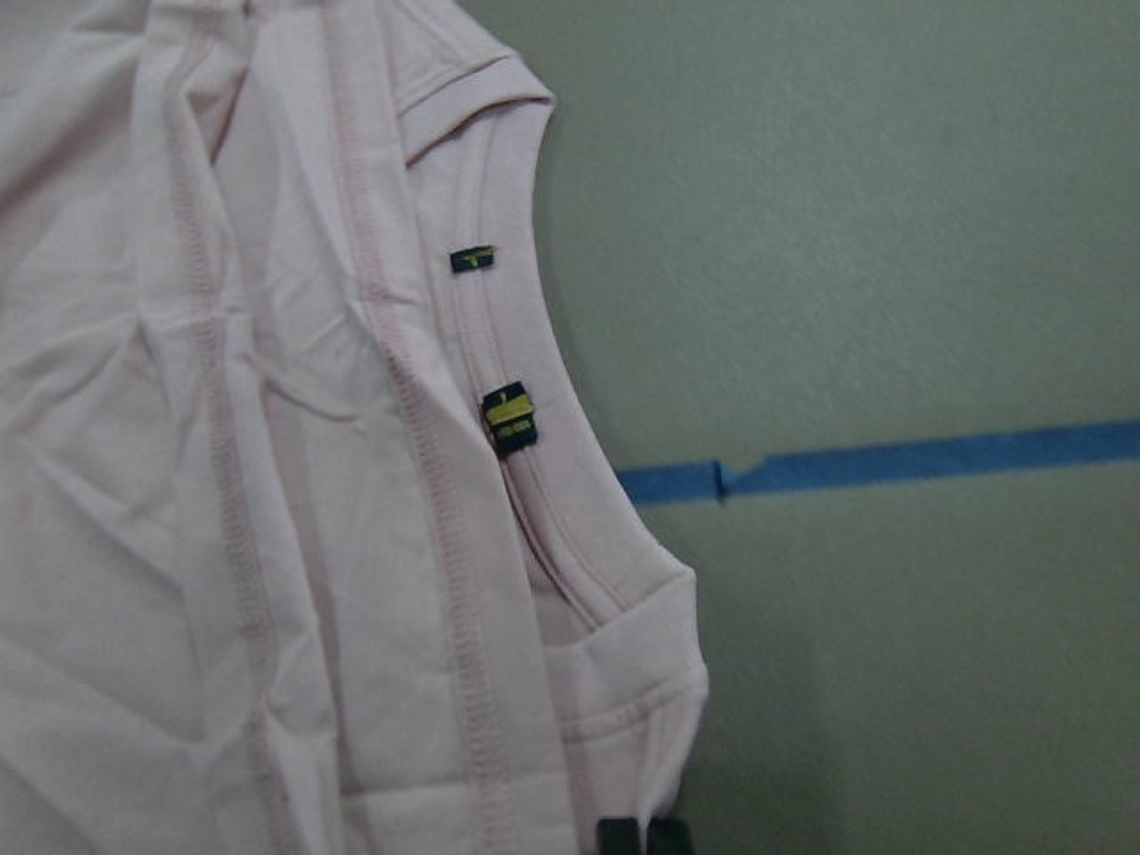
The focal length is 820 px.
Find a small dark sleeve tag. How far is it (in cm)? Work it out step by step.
Position in the image: (508, 410)
Edges: (488, 427), (533, 409)
Apparent span = √((533 - 488)² + (427 - 409)²) = 48 px
Actual span ≈ 1.2 cm
Distance from the camera = focal length · actual span / apparent span = 820 · 1.2 / 48 = 20.5 cm
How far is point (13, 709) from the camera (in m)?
0.208
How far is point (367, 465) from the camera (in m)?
0.211
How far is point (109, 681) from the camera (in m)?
0.211
